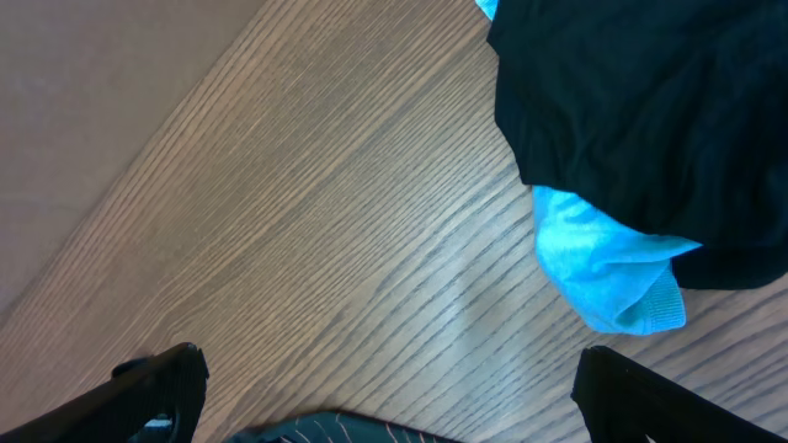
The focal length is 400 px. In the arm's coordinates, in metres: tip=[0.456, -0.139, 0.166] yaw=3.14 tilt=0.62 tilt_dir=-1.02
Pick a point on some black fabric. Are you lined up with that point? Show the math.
Black fabric: at (642, 94)
Where the gripper would land if lowered straight down: (486, 298)
Offset right in the picture ≈ 0.083 m
Offset up in the picture ≈ 0.107 m
Picture right, in the arm's axes = (cos(yaw), sin(yaw)) = (cos(3.14), sin(3.14)) = (-1.000, 0.002)
Picture up, in the arm's axes = (-sin(yaw), cos(yaw)) = (-0.002, -1.000)
Move = offset right × picture right + offset up × picture up = 0.083 × (-1.000, 0.002) + 0.107 × (-0.002, -1.000) = (-0.083, -0.107) m
Goal = tip + move = (0.456, -0.139) + (-0.083, -0.107) = (0.373, -0.246) m
Length of the move = √((-0.083)² + (-0.107)²) = 0.135 m
Lined up (within 0.02 m)? 0.135 ≥ 0.02, so no
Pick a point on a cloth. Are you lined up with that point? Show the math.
Cloth: at (606, 262)
Where the gripper would land if lowered straight down: (486, 298)
Offset right in the picture ≈ 0.066 m
Offset up in the picture ≈ 0.023 m
Picture right, in the arm's axes = (cos(yaw), sin(yaw)) = (cos(3.14), sin(3.14)) = (-1.000, 0.002)
Picture up, in the arm's axes = (-sin(yaw), cos(yaw)) = (-0.002, -1.000)
Move = offset right × picture right + offset up × picture up = 0.066 × (-1.000, 0.002) + 0.023 × (-0.002, -1.000) = (-0.066, -0.023) m
Goal = tip + move = (0.456, -0.139) + (-0.066, -0.023) = (0.390, -0.162) m
Length of the move = √((-0.066)² + (-0.023)²) = 0.070 m
Lined up (within 0.02 m)? 0.070 ≥ 0.02, so no
